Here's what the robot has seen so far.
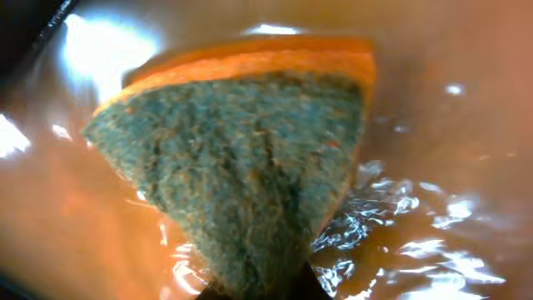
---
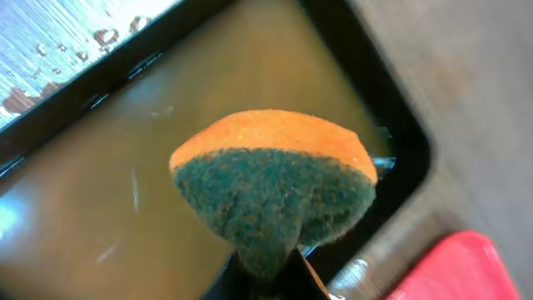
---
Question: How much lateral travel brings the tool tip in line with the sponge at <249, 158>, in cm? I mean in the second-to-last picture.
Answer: Left 0.4 centimeters.

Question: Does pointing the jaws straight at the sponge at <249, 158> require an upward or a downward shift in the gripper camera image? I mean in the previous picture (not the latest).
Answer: Up.

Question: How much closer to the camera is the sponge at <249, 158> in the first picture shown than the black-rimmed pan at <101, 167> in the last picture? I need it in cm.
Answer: 8.6 centimeters.

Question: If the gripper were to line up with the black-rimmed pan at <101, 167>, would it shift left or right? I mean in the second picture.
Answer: Left.

